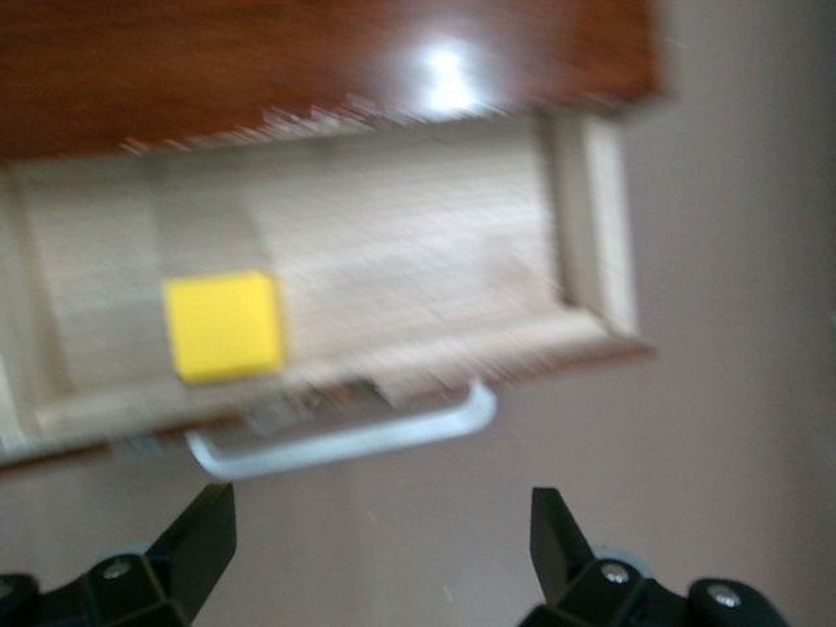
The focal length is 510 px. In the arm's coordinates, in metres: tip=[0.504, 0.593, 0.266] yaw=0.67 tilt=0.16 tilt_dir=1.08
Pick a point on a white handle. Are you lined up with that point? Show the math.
White handle: at (346, 443)
Where the gripper would land: (368, 410)
Error right in the image ≈ -0.013 m
Error up in the image ≈ -0.016 m
Image right, in the arm's axes = (cos(yaw), sin(yaw)) = (cos(0.67), sin(0.67)) = (0.784, 0.621)
Image up, in the arm's axes = (-sin(yaw), cos(yaw)) = (-0.621, 0.784)
Move = error right × image right + error up × image up = -0.013 × (0.784, 0.621) + (-0.016) × (-0.621, 0.784) = (0.000, -0.021) m
Goal = tip + move = (0.504, 0.593) + (0.000, -0.021) = (0.504, 0.572) m
Distance to move = √(0.000² + (-0.021)²) = 0.021 m
Lined up (within 0.02 m)? 0.021 ≥ 0.02, so no
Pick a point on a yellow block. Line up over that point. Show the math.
Yellow block: at (222, 316)
Where the gripper would land: (368, 410)
Error right in the image ≈ -0.073 m
Error up in the image ≈ 0.056 m
Image right, in the arm's axes = (cos(yaw), sin(yaw)) = (cos(0.67), sin(0.67)) = (0.784, 0.621)
Image up, in the arm's axes = (-sin(yaw), cos(yaw)) = (-0.621, 0.784)
Move = error right × image right + error up × image up = -0.073 × (0.784, 0.621) + 0.056 × (-0.621, 0.784) = (-0.092, -0.001) m
Goal = tip + move = (0.504, 0.593) + (-0.092, -0.001) = (0.412, 0.592) m
Distance to move = √((-0.092)² + (-0.001)²) = 0.092 m
Lined up before moving (within 0.02 m)? 0.092 ≥ 0.02, so no
